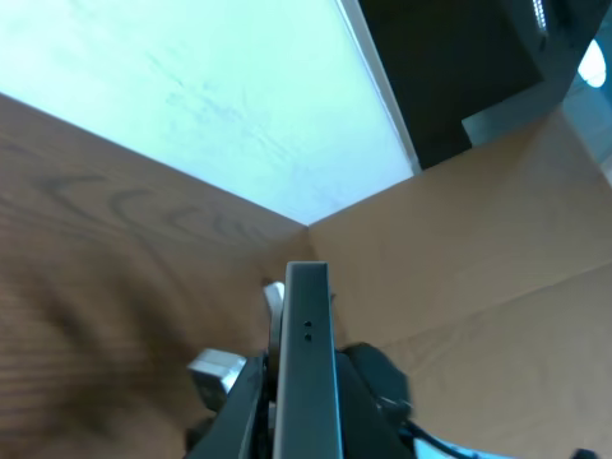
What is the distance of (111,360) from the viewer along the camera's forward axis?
1.421 feet

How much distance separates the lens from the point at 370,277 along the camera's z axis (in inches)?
46.91

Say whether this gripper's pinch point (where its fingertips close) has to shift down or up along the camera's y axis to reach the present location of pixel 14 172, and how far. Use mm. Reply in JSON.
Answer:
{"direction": "up", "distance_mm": 92}

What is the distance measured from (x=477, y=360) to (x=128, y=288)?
88.2 centimetres

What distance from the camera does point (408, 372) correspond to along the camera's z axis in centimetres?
110.2

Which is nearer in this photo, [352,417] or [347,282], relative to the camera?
[352,417]

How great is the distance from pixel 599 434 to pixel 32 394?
1.097 meters

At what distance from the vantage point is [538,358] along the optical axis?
982mm

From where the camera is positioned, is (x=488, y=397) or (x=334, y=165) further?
(x=488, y=397)

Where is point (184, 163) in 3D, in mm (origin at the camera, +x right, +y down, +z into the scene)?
(-210, -113, 719)

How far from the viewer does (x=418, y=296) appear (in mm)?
1125

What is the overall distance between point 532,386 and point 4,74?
3.775 ft

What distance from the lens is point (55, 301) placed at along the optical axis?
40.4cm

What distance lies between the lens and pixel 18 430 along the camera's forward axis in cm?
32.6

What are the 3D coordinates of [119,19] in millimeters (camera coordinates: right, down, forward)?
(-190, -213, 420)

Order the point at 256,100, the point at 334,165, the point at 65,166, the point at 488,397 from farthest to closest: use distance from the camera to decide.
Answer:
the point at 488,397, the point at 334,165, the point at 256,100, the point at 65,166

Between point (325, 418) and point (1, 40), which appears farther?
point (1, 40)

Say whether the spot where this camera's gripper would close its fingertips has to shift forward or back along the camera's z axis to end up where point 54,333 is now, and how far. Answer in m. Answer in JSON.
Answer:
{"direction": "forward", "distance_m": 0.293}

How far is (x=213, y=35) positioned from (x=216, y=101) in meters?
0.121

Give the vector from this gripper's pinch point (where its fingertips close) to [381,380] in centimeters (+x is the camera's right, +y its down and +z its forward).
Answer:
(6.2, 9.1, 24.4)

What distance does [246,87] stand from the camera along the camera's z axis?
0.587 meters

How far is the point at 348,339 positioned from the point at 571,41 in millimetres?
905

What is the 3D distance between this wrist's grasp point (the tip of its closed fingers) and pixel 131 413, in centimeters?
40.9

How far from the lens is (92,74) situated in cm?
47.3

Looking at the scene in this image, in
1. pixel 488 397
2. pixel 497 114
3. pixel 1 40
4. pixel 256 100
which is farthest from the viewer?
pixel 497 114

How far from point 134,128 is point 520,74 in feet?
2.765

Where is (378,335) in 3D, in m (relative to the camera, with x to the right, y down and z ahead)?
(0.201, 0.298, 1.154)
